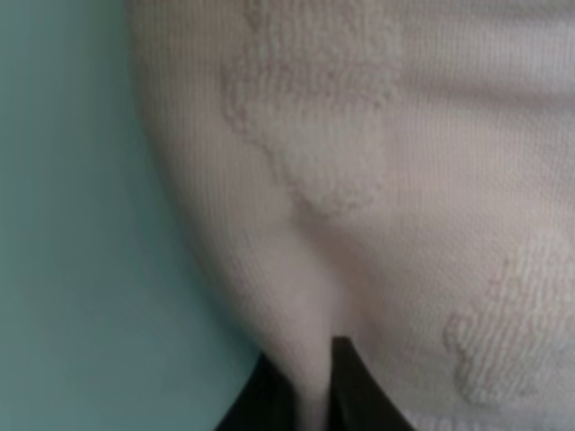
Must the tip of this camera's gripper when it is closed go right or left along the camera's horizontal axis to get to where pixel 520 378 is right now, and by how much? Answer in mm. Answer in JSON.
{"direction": "right", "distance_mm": 41}

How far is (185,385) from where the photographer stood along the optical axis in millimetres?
123

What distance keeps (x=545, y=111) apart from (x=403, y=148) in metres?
0.03

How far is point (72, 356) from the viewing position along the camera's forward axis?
12.0 centimetres

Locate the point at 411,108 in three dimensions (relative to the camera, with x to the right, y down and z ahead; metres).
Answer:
(0.024, -0.021, 0.104)

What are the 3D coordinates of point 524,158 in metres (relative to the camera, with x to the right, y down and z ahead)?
(0.047, -0.012, 0.107)

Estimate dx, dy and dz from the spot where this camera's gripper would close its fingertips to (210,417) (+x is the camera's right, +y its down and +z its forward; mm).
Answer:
(-22, 14, 4)

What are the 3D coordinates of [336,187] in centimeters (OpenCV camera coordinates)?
(0.9, -0.6, 10.1)

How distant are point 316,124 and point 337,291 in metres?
0.03

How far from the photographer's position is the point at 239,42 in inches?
3.88

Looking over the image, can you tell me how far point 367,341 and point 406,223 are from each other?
2.6 cm

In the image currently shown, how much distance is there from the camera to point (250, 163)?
0.330ft

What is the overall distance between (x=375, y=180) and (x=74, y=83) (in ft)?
0.20

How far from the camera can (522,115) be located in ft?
0.35

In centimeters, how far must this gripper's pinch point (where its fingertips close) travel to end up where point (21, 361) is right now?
6.3

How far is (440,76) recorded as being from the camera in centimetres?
10.2

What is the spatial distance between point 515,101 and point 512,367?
2.04 inches

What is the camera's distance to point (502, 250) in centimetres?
10.5

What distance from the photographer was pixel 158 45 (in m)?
0.10

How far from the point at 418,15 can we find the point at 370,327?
2.37 inches

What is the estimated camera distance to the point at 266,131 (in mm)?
100
